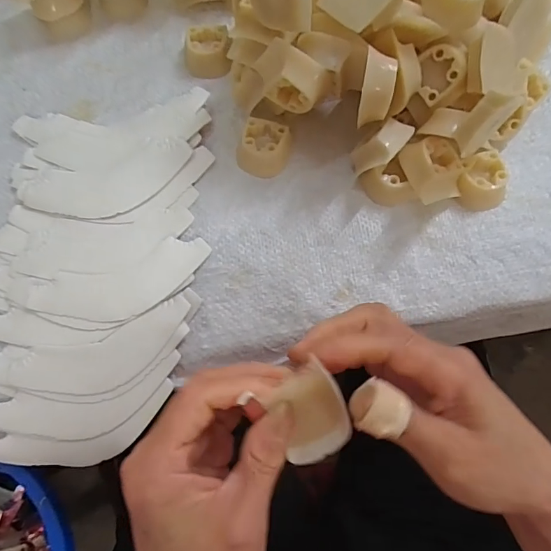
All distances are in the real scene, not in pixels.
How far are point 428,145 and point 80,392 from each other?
273 mm

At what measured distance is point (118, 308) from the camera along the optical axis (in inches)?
10.19

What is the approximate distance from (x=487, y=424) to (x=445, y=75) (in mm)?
208

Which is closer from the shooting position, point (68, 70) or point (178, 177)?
point (178, 177)

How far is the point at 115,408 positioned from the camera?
25.3 centimetres

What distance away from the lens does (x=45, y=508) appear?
1.065ft

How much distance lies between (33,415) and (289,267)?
187 mm

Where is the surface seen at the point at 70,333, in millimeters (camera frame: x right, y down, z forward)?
(-130, 37, 256)

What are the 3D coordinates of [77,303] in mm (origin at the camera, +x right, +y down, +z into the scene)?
(-128, 18, 260)

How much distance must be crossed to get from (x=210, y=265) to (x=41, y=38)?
242 millimetres

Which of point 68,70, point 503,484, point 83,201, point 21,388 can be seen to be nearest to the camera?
point 503,484

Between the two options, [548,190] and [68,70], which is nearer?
[548,190]

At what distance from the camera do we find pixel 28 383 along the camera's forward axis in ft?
0.828

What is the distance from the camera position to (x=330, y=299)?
10.59 inches

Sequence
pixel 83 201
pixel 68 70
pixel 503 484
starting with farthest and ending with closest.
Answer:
pixel 68 70 > pixel 83 201 > pixel 503 484

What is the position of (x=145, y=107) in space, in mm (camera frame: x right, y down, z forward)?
(-99, -129, 309)

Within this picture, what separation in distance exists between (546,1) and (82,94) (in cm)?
33.3

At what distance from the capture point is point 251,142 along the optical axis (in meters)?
0.282

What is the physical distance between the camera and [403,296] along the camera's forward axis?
0.886 feet

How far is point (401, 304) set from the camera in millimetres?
269

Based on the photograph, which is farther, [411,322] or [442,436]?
[411,322]

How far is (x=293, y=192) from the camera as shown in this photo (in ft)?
0.944

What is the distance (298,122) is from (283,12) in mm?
85
